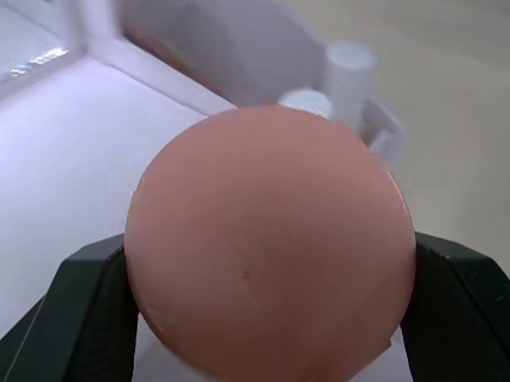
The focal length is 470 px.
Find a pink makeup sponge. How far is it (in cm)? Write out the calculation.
Location: (272, 246)
Opposite edges: (125, 250), (414, 250)
Apparent size = 414 − 125 = 289 px
Actual size ≈ 5.4 cm
Distance = focal length × actual size ÷ apparent size = 470 × 5.4 ÷ 289 = 8.8 cm
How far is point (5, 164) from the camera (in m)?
0.181
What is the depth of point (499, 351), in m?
0.063
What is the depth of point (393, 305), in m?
0.085
